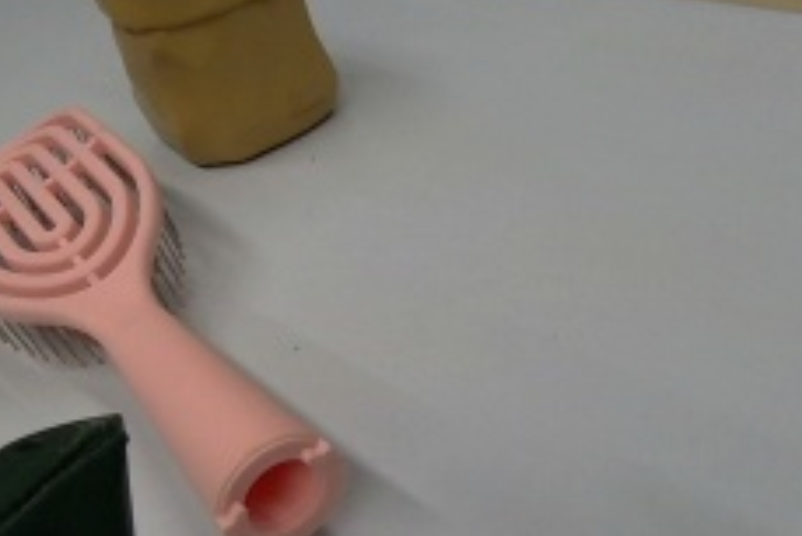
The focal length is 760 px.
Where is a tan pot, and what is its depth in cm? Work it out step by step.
Pixel: (232, 78)
Endpoints: (127, 75), (304, 7)
Size in the image = √((304 - 127)² + (75 - 7)²) = 190 px
Actual size ≈ 7.3 cm
Distance from the camera = focal length × actual size / size in the image = 760 × 7.3 / 190 = 29.2 cm
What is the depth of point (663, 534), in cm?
17.3
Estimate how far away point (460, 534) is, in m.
0.18
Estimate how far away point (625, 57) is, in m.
0.33
